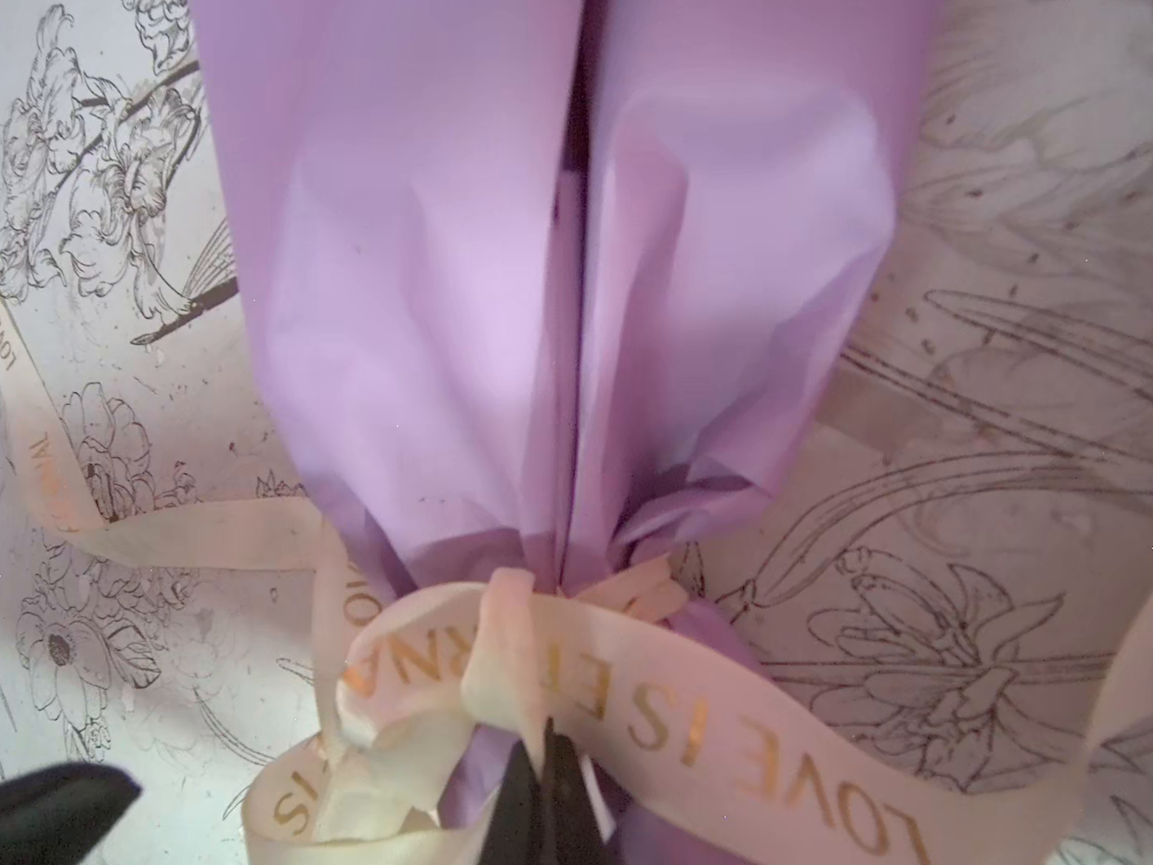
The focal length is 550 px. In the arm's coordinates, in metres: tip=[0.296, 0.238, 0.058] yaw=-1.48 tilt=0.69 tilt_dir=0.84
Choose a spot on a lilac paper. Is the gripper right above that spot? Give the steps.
Lilac paper: pixel (452, 382)
Spot straight below the gripper: (628, 677)
Error right in the image ≈ -0.009 m
Error up in the image ≈ 0.061 m
Image right, in the arm's axes = (cos(yaw), sin(yaw)) = (cos(-1.48), sin(-1.48)) = (0.091, -0.996)
Image up, in the arm's axes = (-sin(yaw), cos(yaw)) = (0.996, 0.091)
Move = error right × image right + error up × image up = -0.009 × (0.091, -0.996) + 0.061 × (0.996, 0.091) = (0.060, 0.015) m
Target = tip + move = (0.296, 0.238) + (0.060, 0.015) = (0.356, 0.253) m
Length of the move = √(0.060² + 0.015²) = 0.062 m
Lined up (within 0.02 m)? 0.062 ≥ 0.02, so no
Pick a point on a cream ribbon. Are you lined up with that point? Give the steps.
Cream ribbon: pixel (642, 719)
Spot straight below the gripper: (628, 677)
Error right in the image ≈ 0.020 m
Error up in the image ≈ 0.012 m (as if seen from straight overhead; perspective puts the point's pixel below the landing spot)
Image right, in the arm's axes = (cos(yaw), sin(yaw)) = (cos(-1.48), sin(-1.48)) = (0.091, -0.996)
Image up, in the arm's axes = (-sin(yaw), cos(yaw)) = (0.996, 0.091)
Move = error right × image right + error up × image up = 0.020 × (0.091, -0.996) + 0.012 × (0.996, 0.091) = (0.014, -0.019) m
Target = tip + move = (0.296, 0.238) + (0.014, -0.019) = (0.310, 0.219) m
Length of the move = √(0.014² + (-0.019)²) = 0.024 m
Lined up (within 0.02 m)? 0.024 ≥ 0.02, so no
